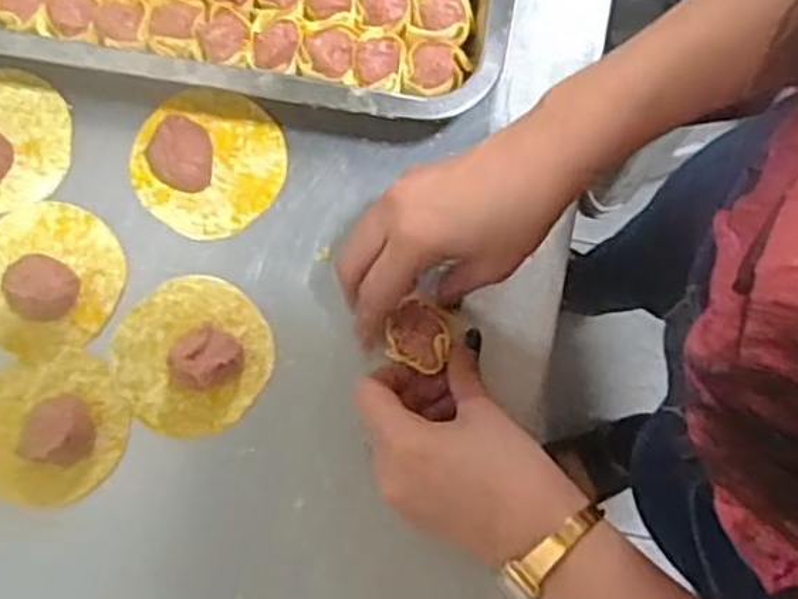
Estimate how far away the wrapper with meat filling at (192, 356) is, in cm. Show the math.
Opposite edges: (109, 356), (275, 356)
True span ≈ 8.7 cm
Apparent span = 275 - 109 = 166 px
Focal length ≈ 900 px
Distance = focal length · true span / apparent span = 900 · 8.7 / 166 = 47.2 cm
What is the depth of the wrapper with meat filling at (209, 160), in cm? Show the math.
Opposite edges: (129, 168), (288, 168)
True span ≈ 8.7 cm
Apparent span = 288 - 129 = 159 px
Distance = focal length · true span / apparent span = 900 · 8.7 / 159 = 49.2 cm
